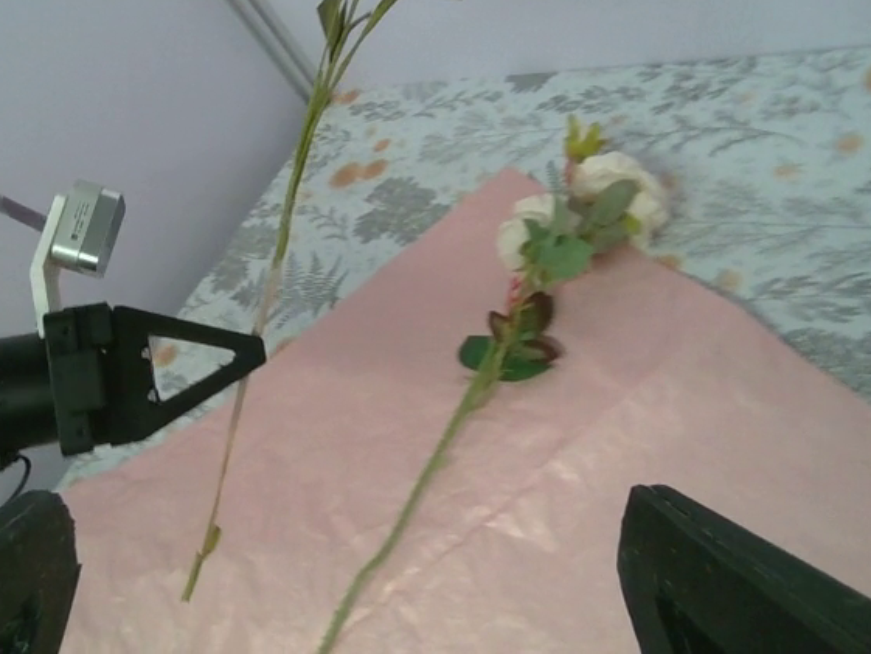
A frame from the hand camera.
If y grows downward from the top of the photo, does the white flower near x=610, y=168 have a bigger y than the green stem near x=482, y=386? no
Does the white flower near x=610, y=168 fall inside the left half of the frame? no
